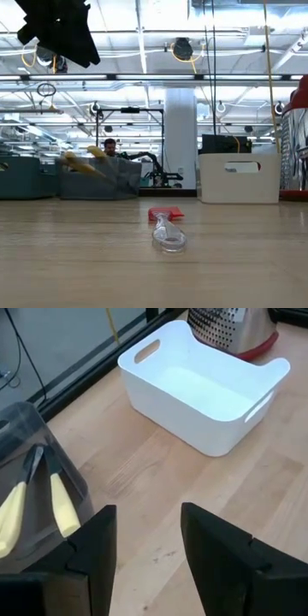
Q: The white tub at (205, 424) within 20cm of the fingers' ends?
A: No.
